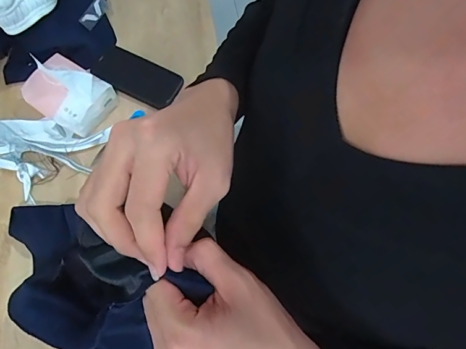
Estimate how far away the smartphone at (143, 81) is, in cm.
65.6
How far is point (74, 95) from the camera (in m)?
0.553
